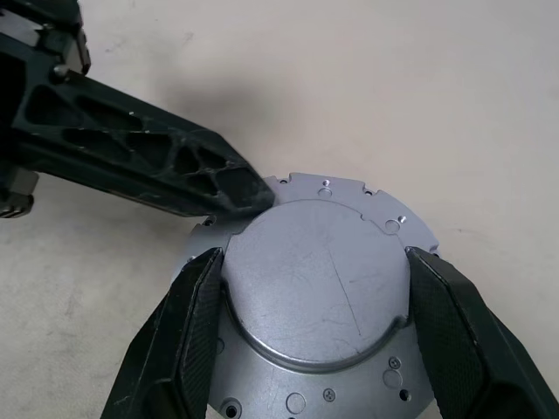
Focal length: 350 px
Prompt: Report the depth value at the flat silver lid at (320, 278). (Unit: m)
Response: approximately 0.09 m

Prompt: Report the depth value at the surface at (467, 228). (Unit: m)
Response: approximately 0.14 m

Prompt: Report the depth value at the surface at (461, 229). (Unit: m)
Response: approximately 0.14 m

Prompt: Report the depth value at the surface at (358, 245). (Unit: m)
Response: approximately 0.10 m

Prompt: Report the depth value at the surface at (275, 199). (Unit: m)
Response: approximately 0.11 m

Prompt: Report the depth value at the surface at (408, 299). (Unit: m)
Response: approximately 0.09 m

